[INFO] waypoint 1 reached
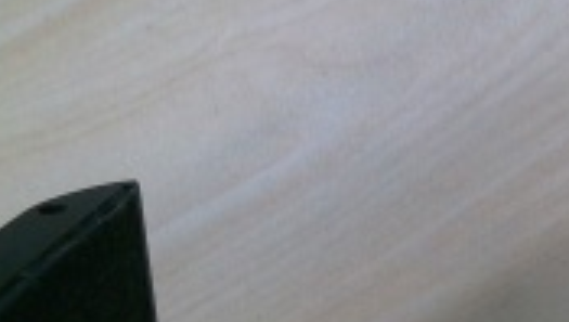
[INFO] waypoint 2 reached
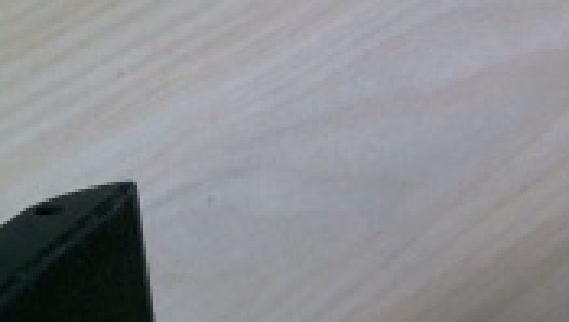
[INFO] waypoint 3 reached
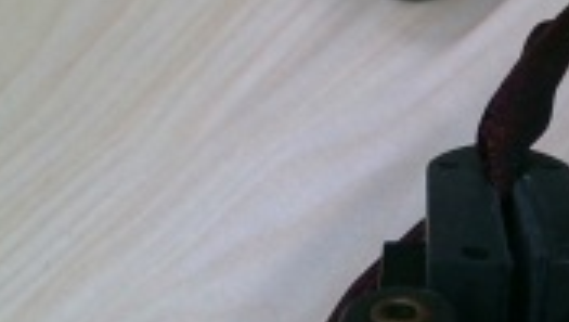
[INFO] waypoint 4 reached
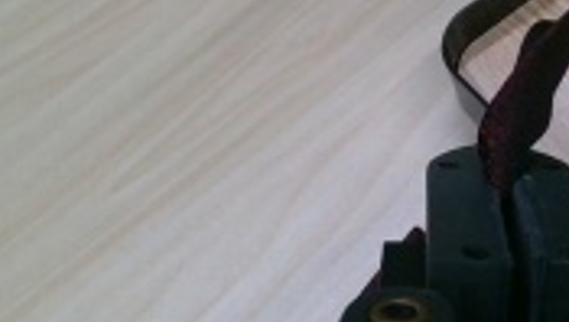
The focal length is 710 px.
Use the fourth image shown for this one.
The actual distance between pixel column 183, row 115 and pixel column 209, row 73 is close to 2.1 centimeters.
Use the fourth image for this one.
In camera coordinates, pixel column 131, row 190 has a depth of 30.7 centimeters.
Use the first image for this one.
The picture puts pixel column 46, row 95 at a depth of 18.6 centimeters.
